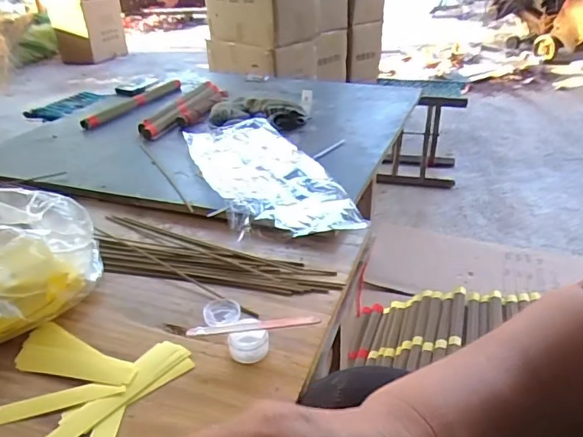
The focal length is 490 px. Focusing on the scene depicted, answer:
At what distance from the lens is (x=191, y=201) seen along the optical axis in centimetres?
67.9

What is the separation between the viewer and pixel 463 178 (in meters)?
1.704

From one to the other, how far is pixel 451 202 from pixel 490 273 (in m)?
0.388

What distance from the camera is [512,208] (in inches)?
60.31

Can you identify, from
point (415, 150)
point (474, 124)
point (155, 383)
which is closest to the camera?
point (155, 383)

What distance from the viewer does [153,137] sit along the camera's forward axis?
918mm

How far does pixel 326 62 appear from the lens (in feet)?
6.924

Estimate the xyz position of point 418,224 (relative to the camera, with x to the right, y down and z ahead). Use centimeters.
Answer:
(37.3, 2.0, 146.0)

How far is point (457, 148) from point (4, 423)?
181.9cm

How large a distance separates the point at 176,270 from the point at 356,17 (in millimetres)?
1887

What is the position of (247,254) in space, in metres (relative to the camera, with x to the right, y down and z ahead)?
(-0.054, 0.043, 0.594)

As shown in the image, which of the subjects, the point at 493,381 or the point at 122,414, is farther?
the point at 122,414

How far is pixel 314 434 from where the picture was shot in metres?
0.184

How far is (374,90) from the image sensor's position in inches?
44.70

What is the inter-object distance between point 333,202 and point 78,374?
0.375m

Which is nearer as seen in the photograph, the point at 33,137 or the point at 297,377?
the point at 297,377

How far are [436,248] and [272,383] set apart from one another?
1.010m

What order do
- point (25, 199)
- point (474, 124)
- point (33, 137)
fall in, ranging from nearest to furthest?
point (25, 199)
point (33, 137)
point (474, 124)

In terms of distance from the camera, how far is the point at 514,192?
5.368 feet

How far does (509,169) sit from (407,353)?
3.690 feet

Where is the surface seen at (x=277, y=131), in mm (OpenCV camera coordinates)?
(-25, -155, 895)

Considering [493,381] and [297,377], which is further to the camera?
[297,377]

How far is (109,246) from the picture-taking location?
60.8 centimetres
